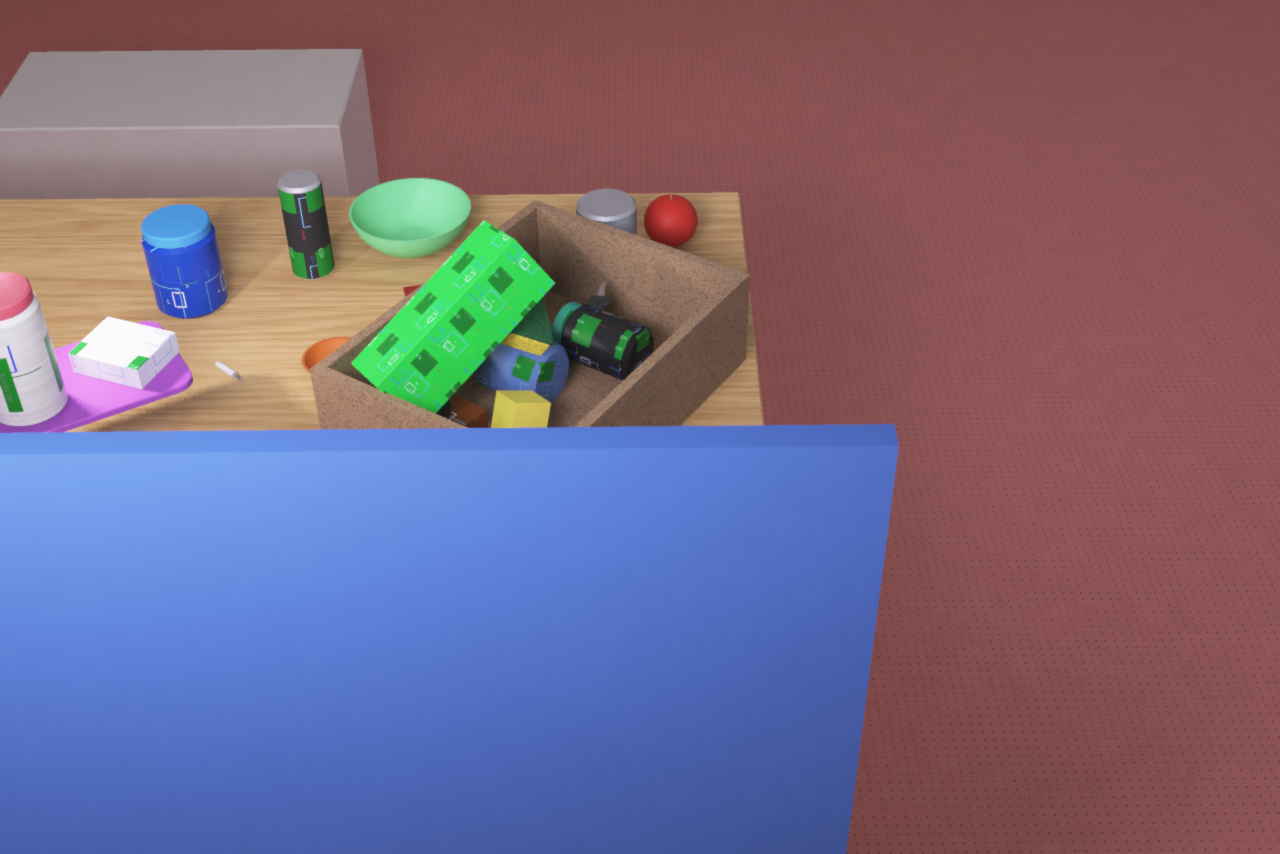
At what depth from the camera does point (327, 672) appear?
102.7cm

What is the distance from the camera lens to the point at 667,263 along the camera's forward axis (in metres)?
1.804

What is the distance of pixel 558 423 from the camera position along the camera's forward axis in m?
1.742

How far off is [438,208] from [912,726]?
1.031m

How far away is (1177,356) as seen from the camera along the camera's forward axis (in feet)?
9.939

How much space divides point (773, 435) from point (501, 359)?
2.792 feet

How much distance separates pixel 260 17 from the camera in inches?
166.85

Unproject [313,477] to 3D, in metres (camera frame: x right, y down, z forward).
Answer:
(-0.192, 0.030, 0.919)

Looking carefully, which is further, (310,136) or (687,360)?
(310,136)

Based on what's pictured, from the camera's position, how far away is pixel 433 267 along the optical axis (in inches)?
78.51

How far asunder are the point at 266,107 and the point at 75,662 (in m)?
2.217

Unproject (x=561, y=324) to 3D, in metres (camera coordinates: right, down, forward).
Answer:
(-0.090, -0.118, 1.793)

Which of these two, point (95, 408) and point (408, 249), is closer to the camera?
point (95, 408)

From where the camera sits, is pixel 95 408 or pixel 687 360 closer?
pixel 95 408

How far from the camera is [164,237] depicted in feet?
6.026

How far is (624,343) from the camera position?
175.4 centimetres

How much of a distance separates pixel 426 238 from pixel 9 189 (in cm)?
151.8

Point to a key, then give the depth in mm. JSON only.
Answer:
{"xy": [599, 299], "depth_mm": 1812}
